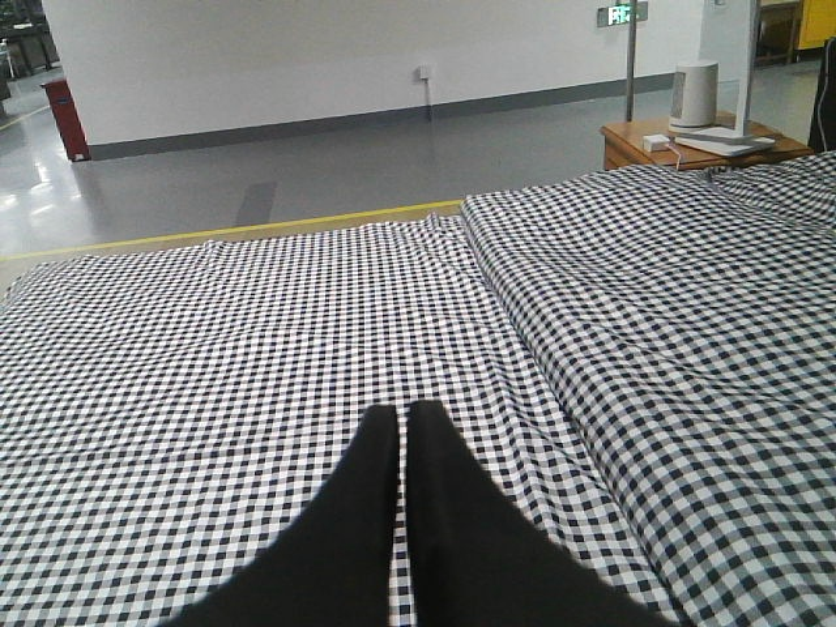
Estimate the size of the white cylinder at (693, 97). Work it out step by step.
True span ≈ 18.2 cm
Endpoints: (692, 128), (695, 61)
Span in the image = sqrt((695 - 692)^2 + (128 - 61)^2) = 67 px
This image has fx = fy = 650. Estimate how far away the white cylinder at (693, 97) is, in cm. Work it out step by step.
Distance = focal length * true span / span in the image = 650 * 18.2 / 67 = 176.6 cm
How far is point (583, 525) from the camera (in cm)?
65.7
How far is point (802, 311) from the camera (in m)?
0.80
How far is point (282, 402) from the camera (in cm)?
89.8
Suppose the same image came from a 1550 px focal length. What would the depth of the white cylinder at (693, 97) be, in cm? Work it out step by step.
Distance = focal length * true span / span in the image = 1550 * 18.2 / 67 = 421.0 cm
